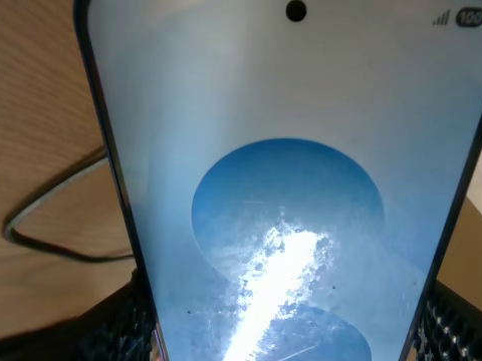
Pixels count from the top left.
jaw alignment to the phone at 290,170 ... 0.2 cm to the right, 4.4 cm up.
